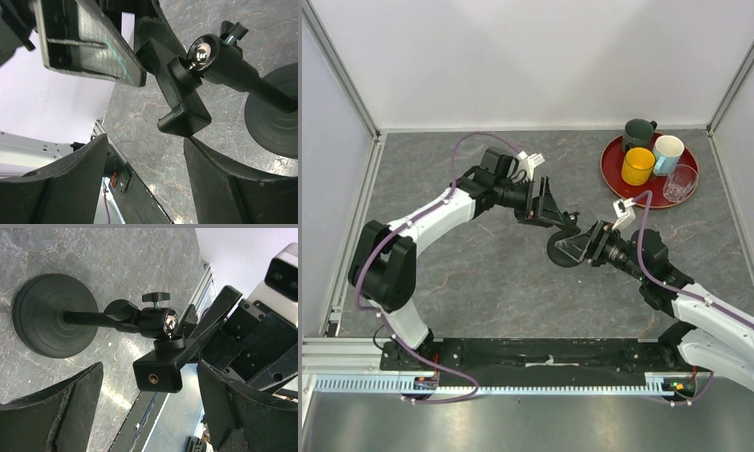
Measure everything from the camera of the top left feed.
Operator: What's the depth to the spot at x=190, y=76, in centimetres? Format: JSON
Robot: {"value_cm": 11.7}
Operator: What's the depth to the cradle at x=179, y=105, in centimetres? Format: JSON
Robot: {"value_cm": 10.9}
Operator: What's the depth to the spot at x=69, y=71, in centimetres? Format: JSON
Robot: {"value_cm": 14.3}
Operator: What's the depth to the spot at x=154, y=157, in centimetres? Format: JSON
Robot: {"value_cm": 41.6}
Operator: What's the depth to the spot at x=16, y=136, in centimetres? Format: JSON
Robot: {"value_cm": 39.1}
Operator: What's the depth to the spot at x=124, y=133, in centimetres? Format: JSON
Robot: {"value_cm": 56.1}
